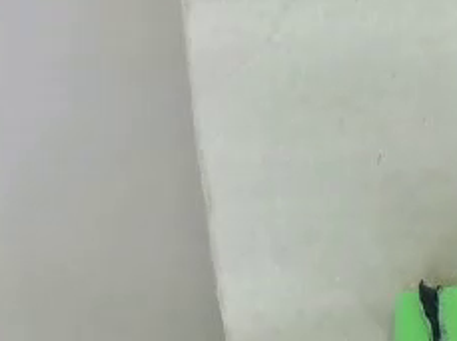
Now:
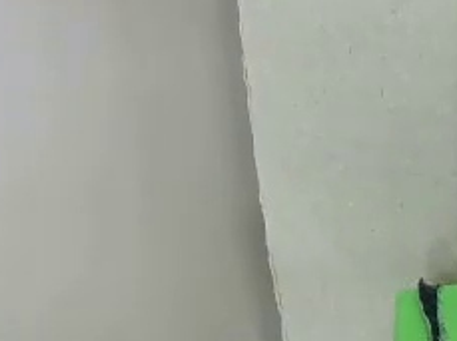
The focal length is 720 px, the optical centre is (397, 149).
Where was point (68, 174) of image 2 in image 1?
[184, 174]
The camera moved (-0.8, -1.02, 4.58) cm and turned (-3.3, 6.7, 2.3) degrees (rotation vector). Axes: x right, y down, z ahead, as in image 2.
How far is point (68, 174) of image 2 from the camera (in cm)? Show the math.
In image 1: (184, 174)
Lens distortion: too large to triangulate
Estimated depth: about 22.6 cm
